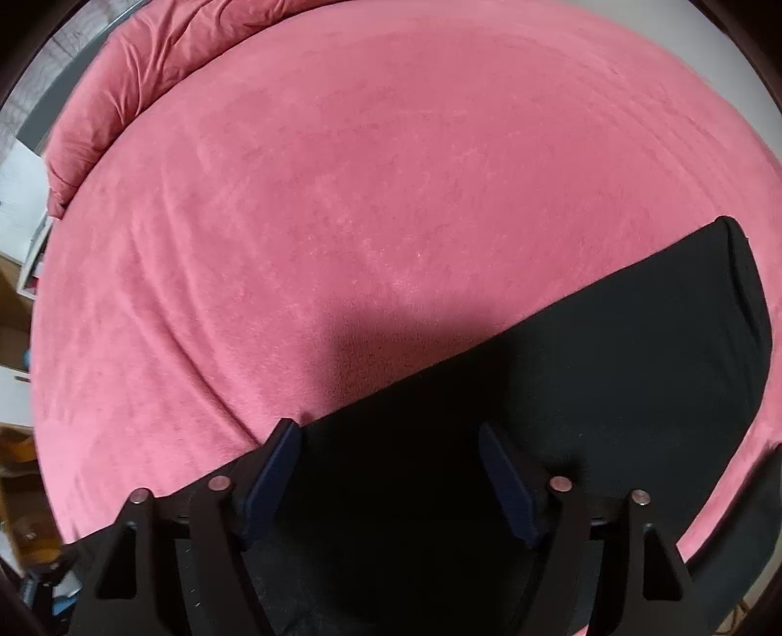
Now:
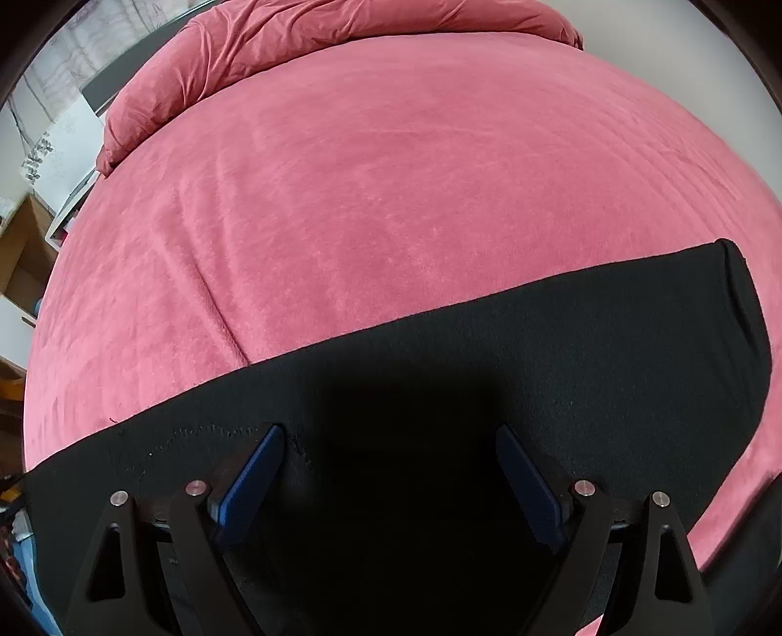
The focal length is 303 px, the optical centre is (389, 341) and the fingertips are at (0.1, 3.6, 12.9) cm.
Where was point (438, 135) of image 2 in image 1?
[403, 123]
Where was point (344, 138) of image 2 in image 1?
[296, 142]
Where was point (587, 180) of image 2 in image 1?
[579, 160]
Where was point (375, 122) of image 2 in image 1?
[327, 115]
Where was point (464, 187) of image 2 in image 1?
[444, 190]
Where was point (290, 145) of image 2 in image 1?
[238, 160]
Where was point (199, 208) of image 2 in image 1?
[157, 255]
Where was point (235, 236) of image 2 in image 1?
[201, 291]
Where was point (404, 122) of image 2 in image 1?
[361, 111]
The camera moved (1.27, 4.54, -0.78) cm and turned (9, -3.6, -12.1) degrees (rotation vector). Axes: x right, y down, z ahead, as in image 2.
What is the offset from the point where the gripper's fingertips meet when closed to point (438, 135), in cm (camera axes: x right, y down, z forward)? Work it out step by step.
Same point in image 1: (403, 123)
Lens distortion: too large to triangulate
Depth by eye ≈ 19.1 cm
Right of the camera ≈ 3.7 cm
Down from the camera ≈ -15.8 cm
Offset = (right, down, depth) − fingertips = (3.7, -15.8, 19.1) − (0.1, 3.6, 12.9) = (3.6, -19.4, 6.2) cm
Would the fingertips close on that exact spot? no
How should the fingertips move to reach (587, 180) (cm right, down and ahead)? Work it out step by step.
Same point in image 1: (579, 160)
Lens distortion: too large to triangulate
Depth by eye ≈ 15.3 cm
Right of the camera ≈ 13.6 cm
Down from the camera ≈ -11.1 cm
Offset = (right, down, depth) − fingertips = (13.6, -11.1, 15.3) − (0.1, 3.6, 12.9) = (13.5, -14.7, 2.4) cm
Would the fingertips close on that exact spot? no
